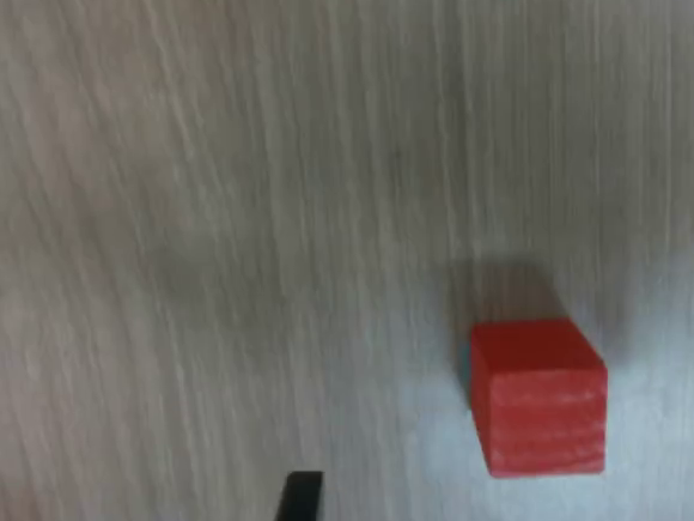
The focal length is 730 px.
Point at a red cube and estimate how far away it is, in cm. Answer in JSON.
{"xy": [539, 376], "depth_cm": 15.2}
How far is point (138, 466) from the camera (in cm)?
18.2
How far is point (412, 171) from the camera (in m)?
0.17
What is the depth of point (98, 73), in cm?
15.6
